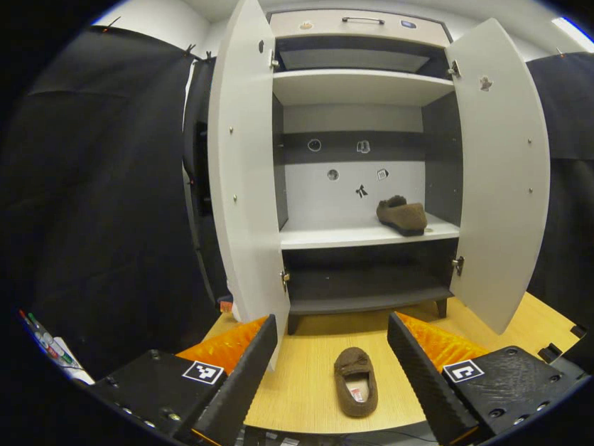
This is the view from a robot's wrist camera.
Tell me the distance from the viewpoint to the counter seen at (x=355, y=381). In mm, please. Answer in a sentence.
The counter seen at (x=355, y=381) lies at roughly 352 mm from the camera.
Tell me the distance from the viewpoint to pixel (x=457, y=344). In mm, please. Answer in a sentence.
Pixel (x=457, y=344) lies at roughly 79 mm from the camera.
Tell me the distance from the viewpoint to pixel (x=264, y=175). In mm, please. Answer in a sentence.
Pixel (x=264, y=175) lies at roughly 431 mm from the camera.
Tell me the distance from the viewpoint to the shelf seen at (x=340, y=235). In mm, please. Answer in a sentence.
The shelf seen at (x=340, y=235) lies at roughly 580 mm from the camera.
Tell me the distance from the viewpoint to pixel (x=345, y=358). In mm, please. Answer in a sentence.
Pixel (x=345, y=358) lies at roughly 430 mm from the camera.
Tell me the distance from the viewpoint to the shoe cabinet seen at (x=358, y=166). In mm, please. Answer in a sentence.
The shoe cabinet seen at (x=358, y=166) lies at roughly 761 mm from the camera.
